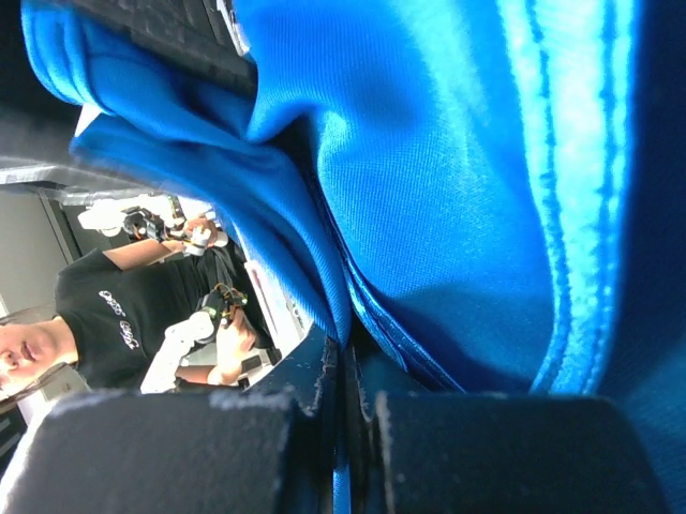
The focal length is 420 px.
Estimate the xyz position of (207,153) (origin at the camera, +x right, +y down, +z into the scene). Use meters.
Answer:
(-0.033, -0.026, 0.099)

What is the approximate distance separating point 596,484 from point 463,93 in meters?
0.051

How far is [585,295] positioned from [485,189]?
2.1cm

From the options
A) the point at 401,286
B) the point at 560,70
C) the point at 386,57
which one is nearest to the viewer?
the point at 560,70

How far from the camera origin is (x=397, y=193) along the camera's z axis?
79mm

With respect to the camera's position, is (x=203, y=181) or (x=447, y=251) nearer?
(x=447, y=251)

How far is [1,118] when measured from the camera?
9.1 centimetres

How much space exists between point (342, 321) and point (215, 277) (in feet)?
3.462

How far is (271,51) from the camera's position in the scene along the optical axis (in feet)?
0.262

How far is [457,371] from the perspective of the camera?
8.8cm

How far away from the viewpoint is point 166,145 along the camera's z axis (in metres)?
0.096

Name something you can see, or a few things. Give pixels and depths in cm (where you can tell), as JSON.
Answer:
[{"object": "napkin", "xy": [450, 214], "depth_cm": 7.3}, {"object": "black T-shirt", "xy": [107, 321]}]

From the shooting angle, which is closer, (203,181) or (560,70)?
(560,70)

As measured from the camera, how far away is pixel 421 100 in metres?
0.067

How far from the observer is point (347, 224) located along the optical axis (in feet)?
0.297

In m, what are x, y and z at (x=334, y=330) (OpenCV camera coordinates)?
(-0.003, 0.018, 0.107)

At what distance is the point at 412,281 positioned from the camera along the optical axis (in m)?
0.086

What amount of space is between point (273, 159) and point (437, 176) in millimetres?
45
